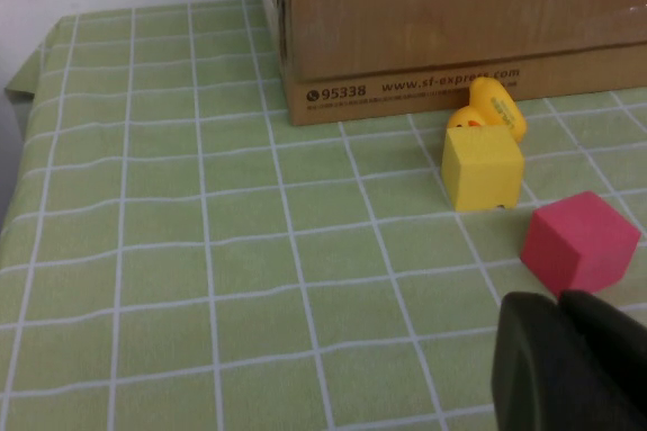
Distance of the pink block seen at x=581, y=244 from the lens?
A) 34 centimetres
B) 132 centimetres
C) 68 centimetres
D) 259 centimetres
A
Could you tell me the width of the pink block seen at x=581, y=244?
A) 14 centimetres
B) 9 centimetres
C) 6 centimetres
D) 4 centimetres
C
